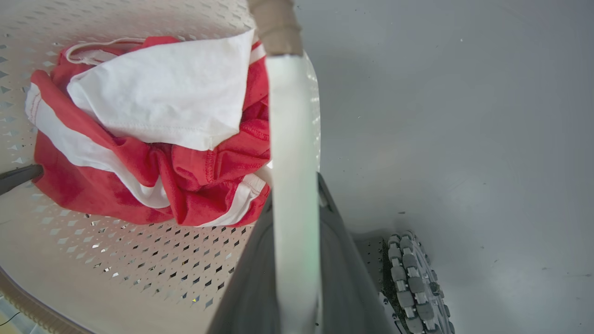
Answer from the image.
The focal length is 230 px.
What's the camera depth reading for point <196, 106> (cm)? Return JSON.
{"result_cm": 17.6}
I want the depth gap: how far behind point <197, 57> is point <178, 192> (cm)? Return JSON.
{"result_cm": 3.2}
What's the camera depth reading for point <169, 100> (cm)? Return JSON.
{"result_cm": 17.5}
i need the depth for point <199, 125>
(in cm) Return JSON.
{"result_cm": 18.1}
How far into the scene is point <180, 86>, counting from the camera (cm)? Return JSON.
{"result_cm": 17.1}
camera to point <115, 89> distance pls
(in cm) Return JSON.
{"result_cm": 17.7}
